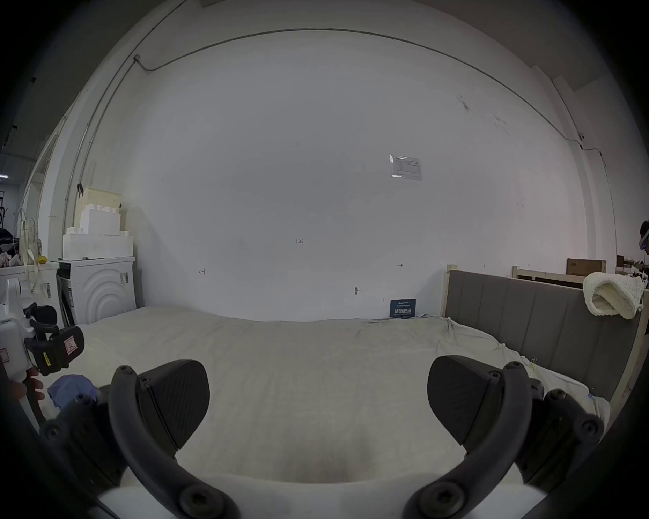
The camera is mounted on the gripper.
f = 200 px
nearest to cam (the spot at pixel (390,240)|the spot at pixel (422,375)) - The spot at pixel (422,375).
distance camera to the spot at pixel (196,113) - 1053 millimetres.
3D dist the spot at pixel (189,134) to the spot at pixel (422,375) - 1934 millimetres.
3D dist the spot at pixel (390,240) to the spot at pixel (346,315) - 521 millimetres.
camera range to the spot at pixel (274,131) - 1092 millimetres.
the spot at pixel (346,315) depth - 1150 millimetres.
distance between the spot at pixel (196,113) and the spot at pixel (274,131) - 740 millimetres.
